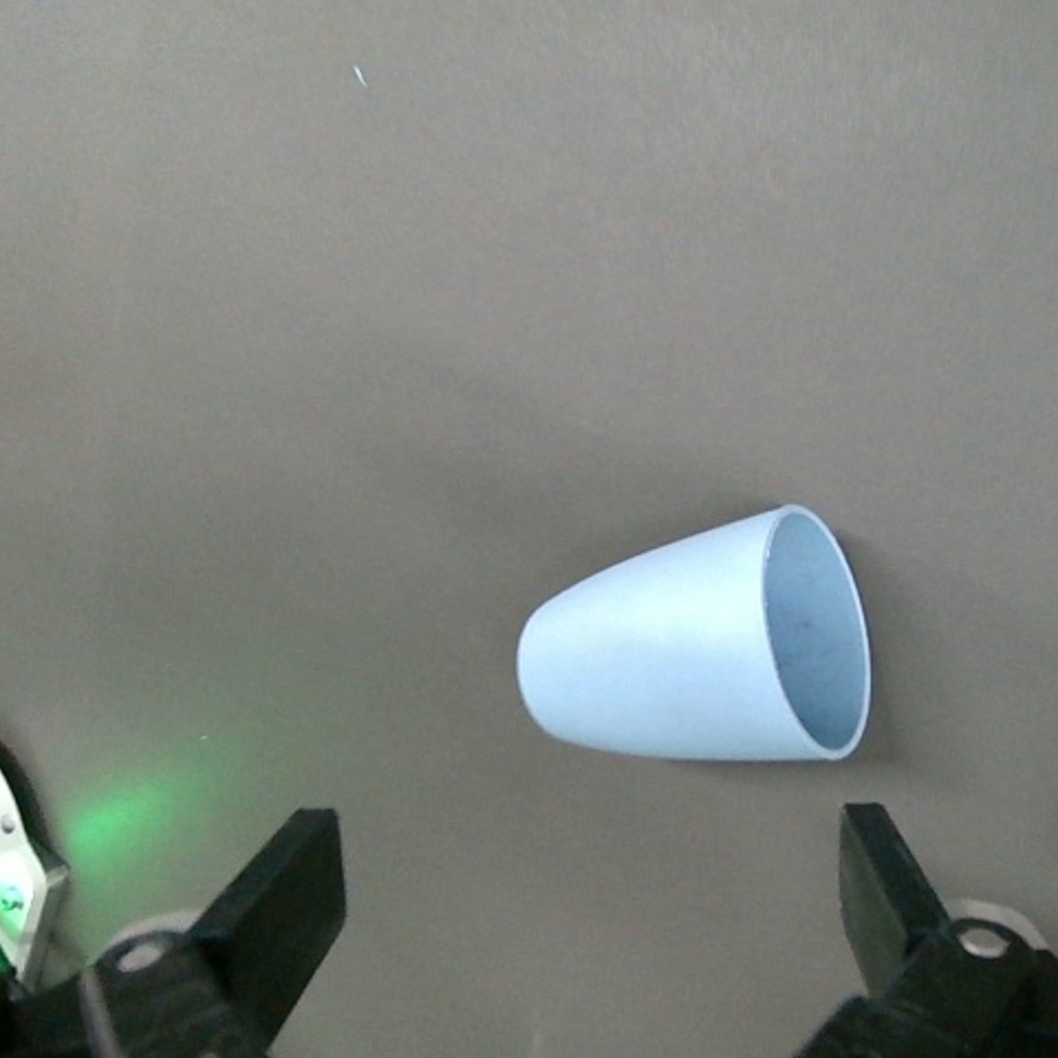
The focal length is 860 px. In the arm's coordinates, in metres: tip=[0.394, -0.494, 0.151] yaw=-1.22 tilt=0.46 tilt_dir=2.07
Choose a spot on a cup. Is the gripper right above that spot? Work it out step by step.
Cup: pixel (697, 640)
Where the gripper would land: (746, 716)
Gap right in the picture ~ -0.013 m
Gap up in the picture ~ 0.022 m
Picture right, in the arm's axes = (cos(yaw), sin(yaw)) = (cos(-1.22), sin(-1.22)) = (0.344, -0.939)
Picture up, in the arm's axes = (-sin(yaw), cos(yaw)) = (0.939, 0.344)
Move = gap right * picture right + gap up * picture up = -0.013 * (0.344, -0.939) + 0.022 * (0.939, 0.344) = (0.016, 0.020) m
New position = tip + move = (0.394, -0.494) + (0.016, 0.020) = (0.410, -0.474) m
Distance to move = sqrt(0.016**2 + 0.020**2) = 0.026 m
Lined up (within 0.02 m)? 0.026 >= 0.02, so no
